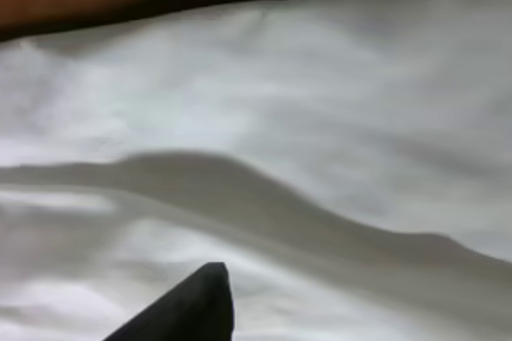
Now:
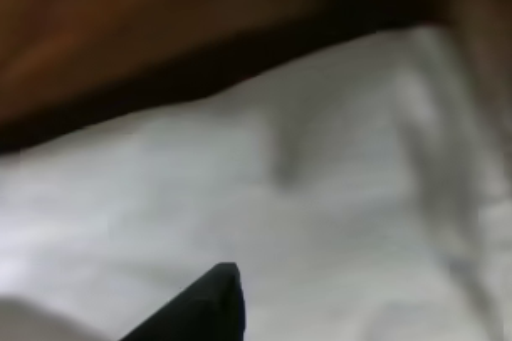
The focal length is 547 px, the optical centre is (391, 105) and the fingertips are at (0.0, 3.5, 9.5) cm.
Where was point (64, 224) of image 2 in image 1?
[319, 83]
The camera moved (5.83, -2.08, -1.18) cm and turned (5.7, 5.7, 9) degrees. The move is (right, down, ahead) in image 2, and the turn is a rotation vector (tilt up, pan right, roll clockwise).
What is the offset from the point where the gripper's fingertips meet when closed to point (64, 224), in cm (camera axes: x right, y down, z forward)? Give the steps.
Same point in image 1: (319, 83)
Lens distortion: small
Corrected for the turn = (319, 83) rotated by (-5.7, -5.7, -9) degrees = (264, 154)
Shift in x = 264 − 64 = 200 px
Pixels from centre = 264 − 391 = -127 px
Depth = (focal length × move right − pixels from centre × move ahead) ÷ shift = (547 × 5.83 − (-127) × (-1.18)) ÷ 200 = (3189.01 − 149.86) ÷ 200 = 3039.15 ÷ 200 = 15.2 cm
Right of the camera = (x − centre x) × depth ÷ focal length = (64 − 391) × 15.2 ÷ 547 = -9.1 cm
Down from the camera = (y − centre y) × depth ÷ focal length = (224 − 105) × 15.2 ÷ 547 = 3.3 cm
From the fingertips = (right, down, depth) − fingertips = (-9.1, 3.3, 15.2) − (0.0, 3.5, 9.5) = (-9.1, -0.2, 5.7) cm
Between the fingers? no
